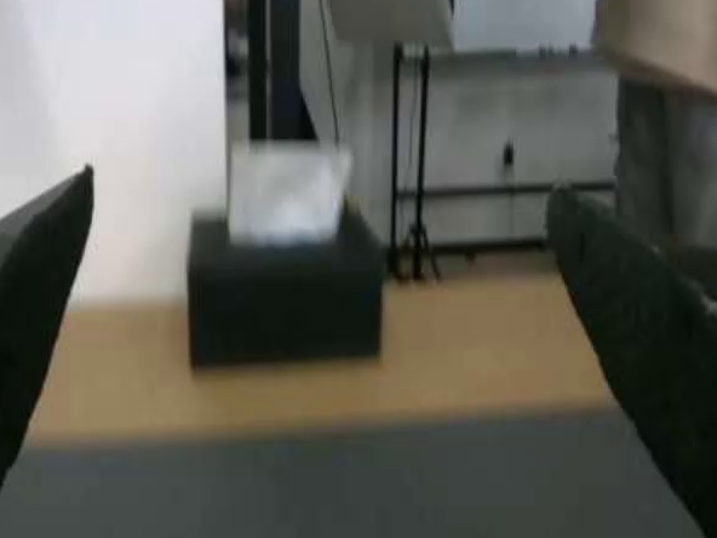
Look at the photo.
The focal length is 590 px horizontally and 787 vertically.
(1) What's the distance from my viewpoint to the point at (399, 325)?
Solution: 70.7 centimetres
(2) whats closer to the camera the point at (144, 233) or the point at (658, 40)
Solution: the point at (144, 233)
(3) What's the as-the-crow-flies distance from the point at (144, 233) to the point at (399, 325)?
Solution: 32.3 centimetres
(4) Tell me how far into the scene the point at (395, 131) sits, measured from the camera.
Solution: 275.8 centimetres
(5) Looking at this photo, is the point at (89, 130) farther from the camera than the point at (589, 524)?
Solution: yep
(6) How far away from the viewer does the point at (159, 349) sit?
Solution: 62.7 centimetres
